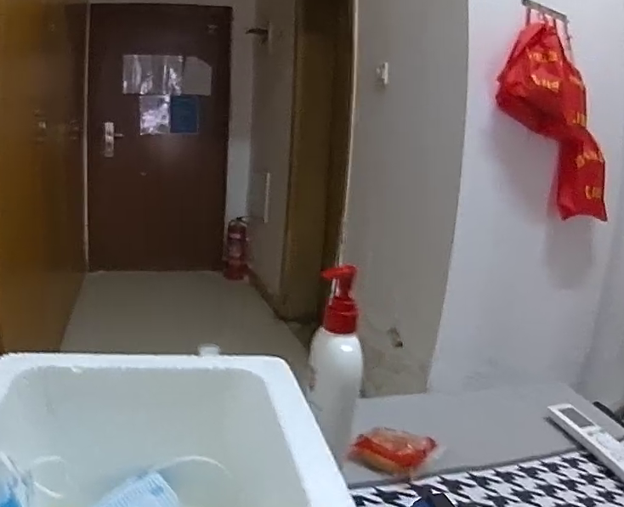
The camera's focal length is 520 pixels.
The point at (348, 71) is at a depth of 2275 mm.
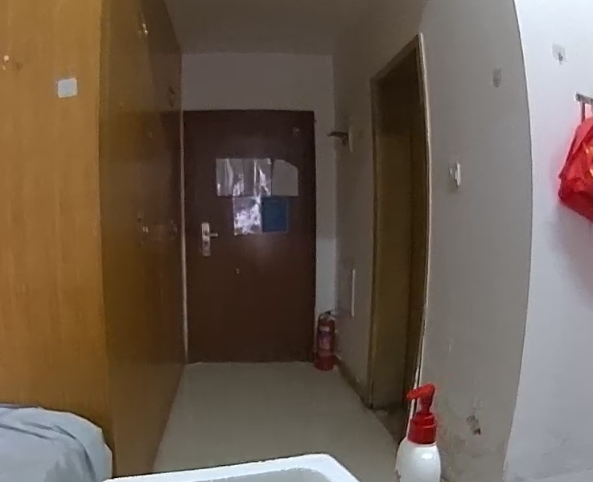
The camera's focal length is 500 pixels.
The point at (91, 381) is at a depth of 1338 mm.
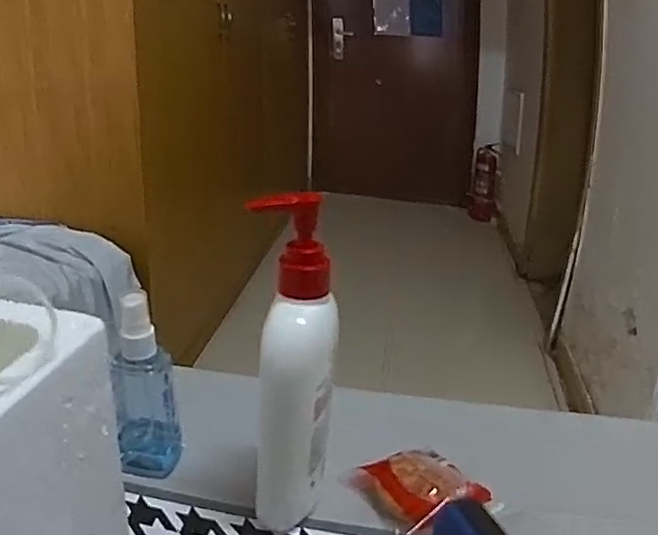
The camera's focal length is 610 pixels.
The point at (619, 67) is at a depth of 1623 mm.
